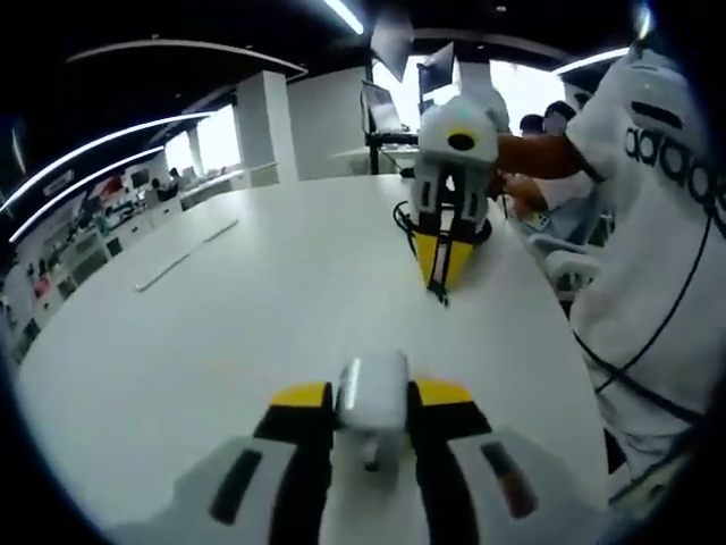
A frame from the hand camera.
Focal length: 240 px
Which is closer: the point at 491,109, the point at 326,143?
Should be the point at 491,109.
Measured from the camera, is the point at 535,237 farther than the point at 239,293? Write 1 for yes and 0 for no.
1
I want to know how far the point at 357,194 is from the camera.
About 22.5 inches from the camera.
Checking: how far is the point at 310,115 from my camera right now?
Estimated at 170.7 inches.
